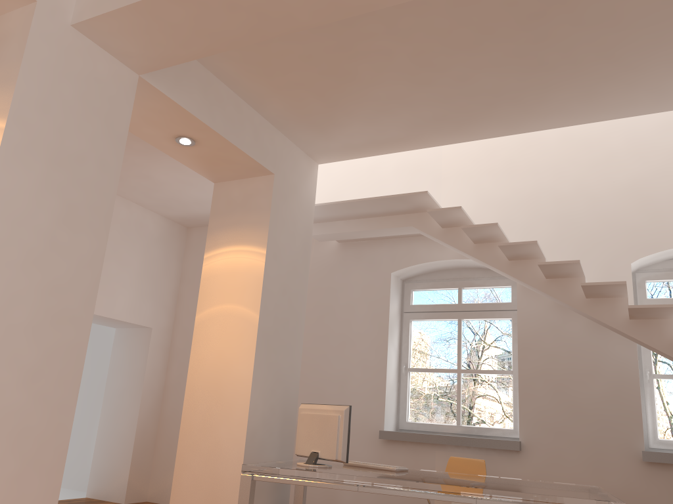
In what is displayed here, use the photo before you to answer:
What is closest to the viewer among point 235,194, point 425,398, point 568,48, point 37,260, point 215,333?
point 37,260

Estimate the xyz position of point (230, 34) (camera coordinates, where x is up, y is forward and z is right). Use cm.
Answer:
(116, 310, -56)

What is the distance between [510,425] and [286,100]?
197 inches

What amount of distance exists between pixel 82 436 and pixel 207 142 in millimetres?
5115

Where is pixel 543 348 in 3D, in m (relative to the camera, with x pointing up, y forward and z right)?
(-0.88, 5.33, 1.90)

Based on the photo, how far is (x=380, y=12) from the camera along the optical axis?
3.45 meters

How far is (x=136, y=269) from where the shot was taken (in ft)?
22.7

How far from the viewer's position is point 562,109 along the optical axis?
4316mm

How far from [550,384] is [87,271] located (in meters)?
4.01

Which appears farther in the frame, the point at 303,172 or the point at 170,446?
the point at 170,446

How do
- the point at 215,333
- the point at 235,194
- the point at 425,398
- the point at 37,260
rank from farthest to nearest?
the point at 425,398 → the point at 235,194 → the point at 215,333 → the point at 37,260

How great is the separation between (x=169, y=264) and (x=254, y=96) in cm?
359

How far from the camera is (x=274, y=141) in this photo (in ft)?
16.0

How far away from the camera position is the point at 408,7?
11.1ft

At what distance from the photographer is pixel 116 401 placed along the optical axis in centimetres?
702

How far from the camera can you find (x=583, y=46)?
362cm

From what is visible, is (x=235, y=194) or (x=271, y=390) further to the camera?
(x=235, y=194)

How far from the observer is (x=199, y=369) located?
463 cm

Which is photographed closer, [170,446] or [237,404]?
[237,404]

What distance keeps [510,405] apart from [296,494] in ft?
12.1

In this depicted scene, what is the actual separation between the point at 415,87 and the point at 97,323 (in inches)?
193

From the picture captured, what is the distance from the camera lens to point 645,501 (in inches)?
183

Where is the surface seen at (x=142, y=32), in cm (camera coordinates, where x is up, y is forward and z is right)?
(118, 314, -105)
